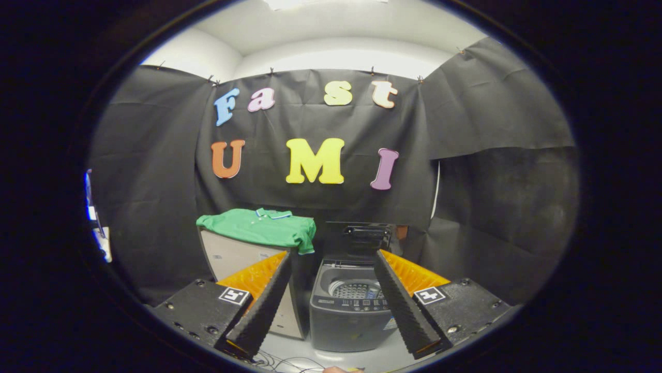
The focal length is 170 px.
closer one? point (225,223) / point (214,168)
Point (225,223).
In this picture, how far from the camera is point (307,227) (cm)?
59.6 cm.
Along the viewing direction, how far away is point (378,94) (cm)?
96.3 cm.
